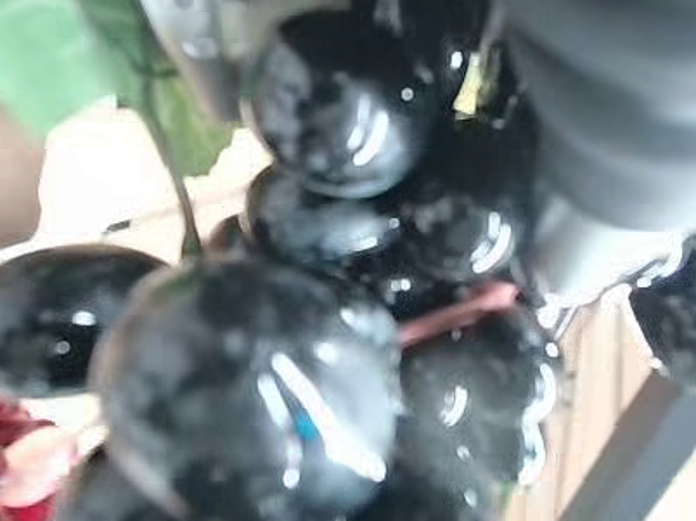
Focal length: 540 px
**distance from camera to the spot at x=163, y=471?**
6.1 centimetres

**Please give distance of the spot at x=163, y=471 from the spot at x=250, y=123.**
4.6 centimetres

**What's the depth to the spot at x=250, y=123?**
7.8 centimetres

**Determine whether the spot at x=276, y=37 is positioned at a distance of less than 20 centimetres from the camera. Write 1 for yes and 0 for no.**
1

**Estimate the distance between the camera and the spot at x=355, y=490.**
6.2 centimetres

**Taking depth into account, what's the distance between the spot at x=497, y=514 and the spot at x=336, y=508?**
2.0 centimetres

**Depth to the spot at x=336, y=508, please.**
6.1 centimetres

**The spot at x=430, y=502 is how far from the camera?**
6.3 centimetres

